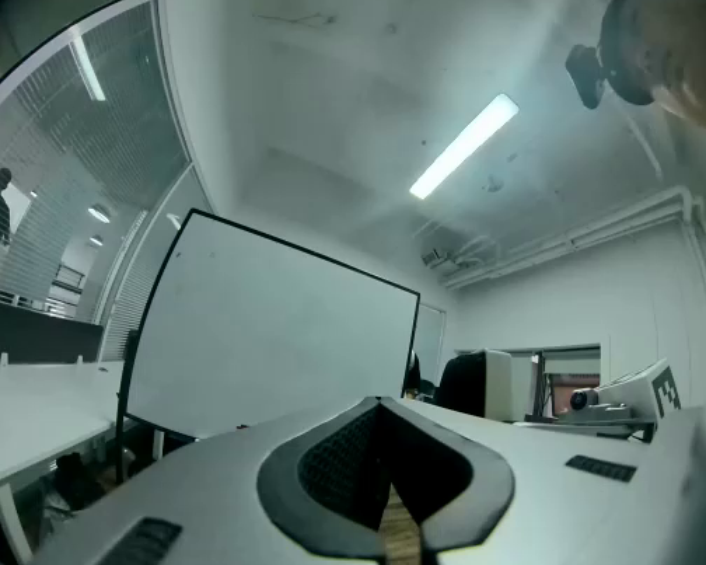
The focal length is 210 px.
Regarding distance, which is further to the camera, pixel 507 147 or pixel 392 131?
pixel 392 131

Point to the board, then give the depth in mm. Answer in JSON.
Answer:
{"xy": [264, 331], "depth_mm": 809}

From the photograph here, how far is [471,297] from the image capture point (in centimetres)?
300.4

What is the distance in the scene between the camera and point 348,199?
3.022m

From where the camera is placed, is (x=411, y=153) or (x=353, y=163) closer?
(x=411, y=153)

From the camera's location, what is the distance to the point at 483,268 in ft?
8.431

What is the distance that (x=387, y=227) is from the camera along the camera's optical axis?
10.259 ft

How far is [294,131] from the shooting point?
93.33 inches

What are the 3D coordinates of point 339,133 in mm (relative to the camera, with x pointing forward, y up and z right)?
(2294, 1798, -192)

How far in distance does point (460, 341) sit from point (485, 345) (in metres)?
0.471

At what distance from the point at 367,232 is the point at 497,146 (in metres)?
1.956

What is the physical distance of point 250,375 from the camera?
29.48 inches

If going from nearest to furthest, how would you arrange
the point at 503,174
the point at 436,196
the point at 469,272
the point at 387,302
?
the point at 387,302, the point at 503,174, the point at 436,196, the point at 469,272

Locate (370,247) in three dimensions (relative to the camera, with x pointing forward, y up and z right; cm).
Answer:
(298.4, 50.1, 24.5)

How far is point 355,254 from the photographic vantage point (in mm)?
2886

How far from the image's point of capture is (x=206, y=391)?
26.55 inches

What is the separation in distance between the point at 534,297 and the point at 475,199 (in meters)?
1.402

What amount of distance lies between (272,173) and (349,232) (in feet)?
4.552
